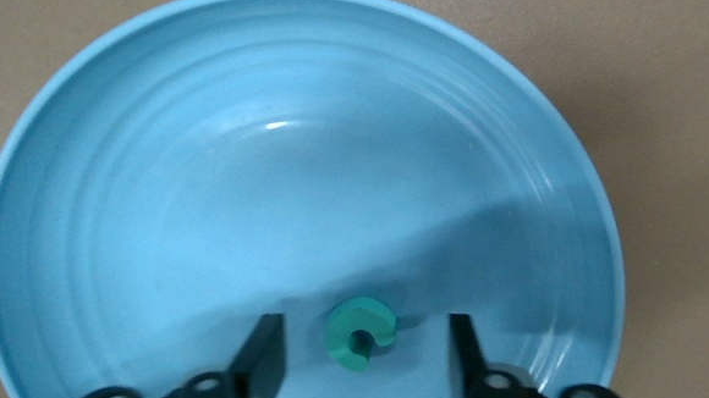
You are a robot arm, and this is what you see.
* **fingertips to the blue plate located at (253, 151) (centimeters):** 7
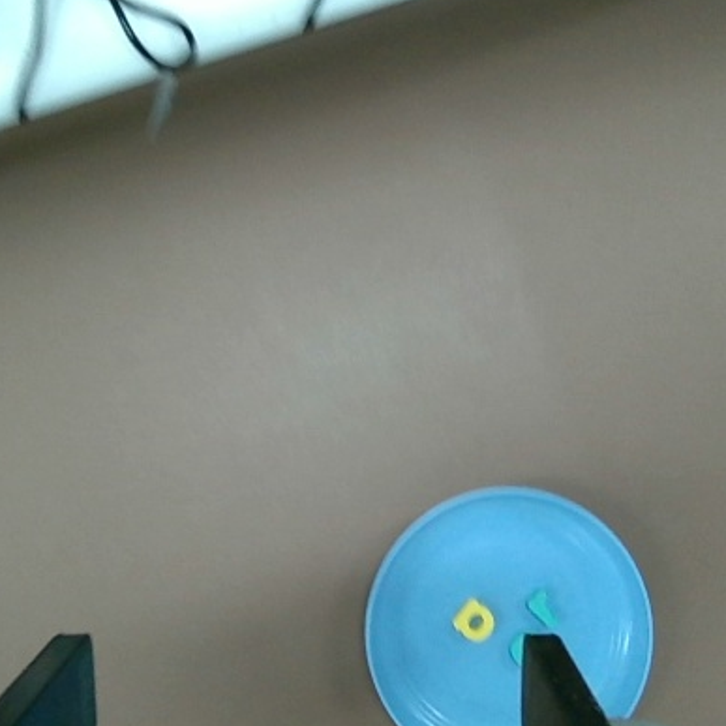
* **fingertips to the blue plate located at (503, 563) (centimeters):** 38
